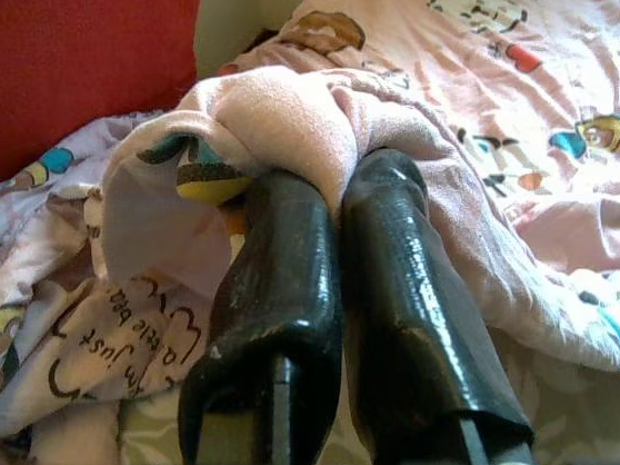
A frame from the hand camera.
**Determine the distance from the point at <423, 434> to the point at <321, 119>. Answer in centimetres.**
Around 5.5 cm, point to point.

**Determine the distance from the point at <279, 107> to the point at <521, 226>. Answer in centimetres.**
Around 43.1 cm, point to point.

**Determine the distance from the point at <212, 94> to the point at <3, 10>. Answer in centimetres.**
Around 42.3 cm, point to point.

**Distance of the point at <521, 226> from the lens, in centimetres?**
Maybe 44.9 cm.

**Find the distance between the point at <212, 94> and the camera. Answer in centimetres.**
8.3 cm or so.

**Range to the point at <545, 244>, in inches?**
Roughly 17.4 in from the viewpoint.

